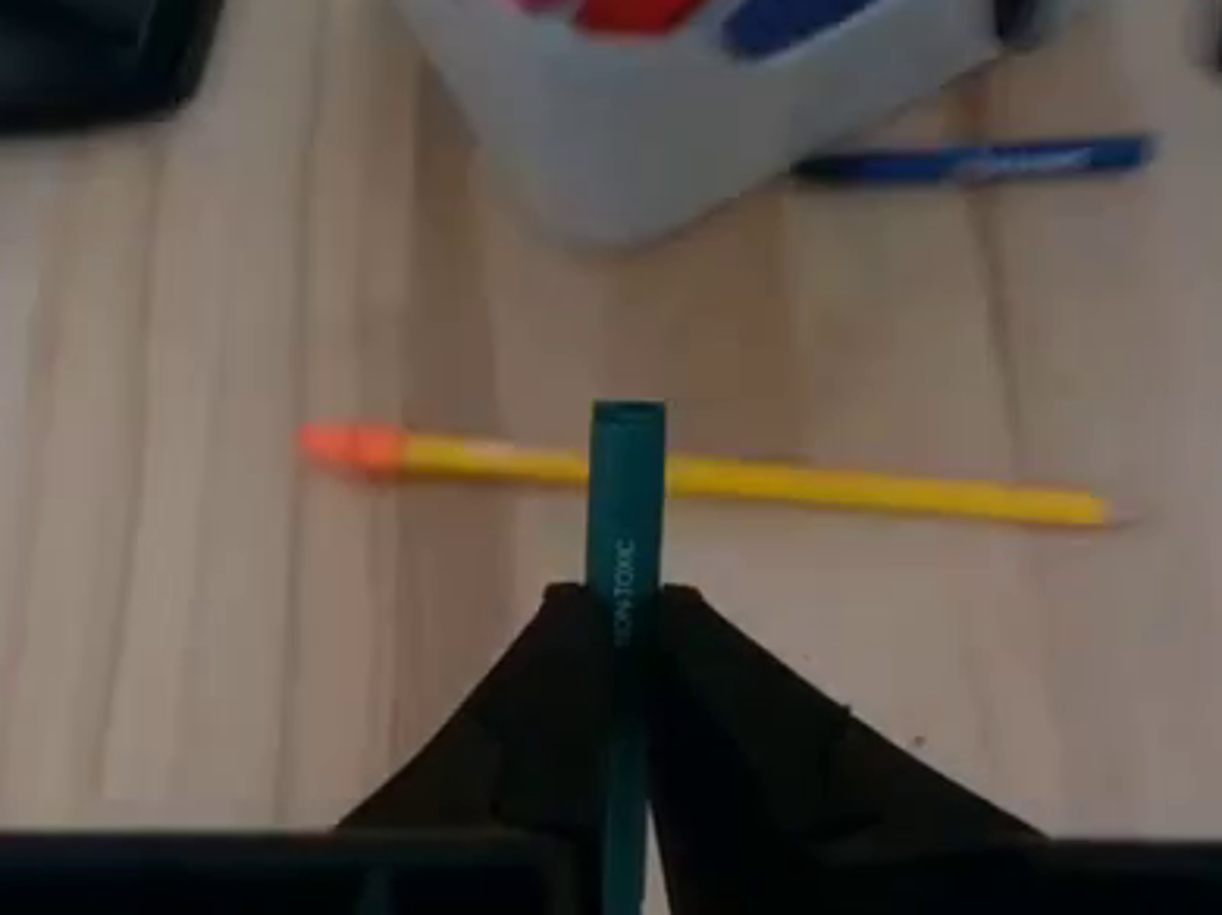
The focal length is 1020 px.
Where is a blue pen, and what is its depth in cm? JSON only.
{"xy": [972, 161], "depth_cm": 24.6}
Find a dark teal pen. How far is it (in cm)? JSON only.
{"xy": [621, 537], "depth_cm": 10.0}
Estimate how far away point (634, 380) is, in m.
0.233
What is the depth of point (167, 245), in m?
0.246
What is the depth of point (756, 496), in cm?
22.2
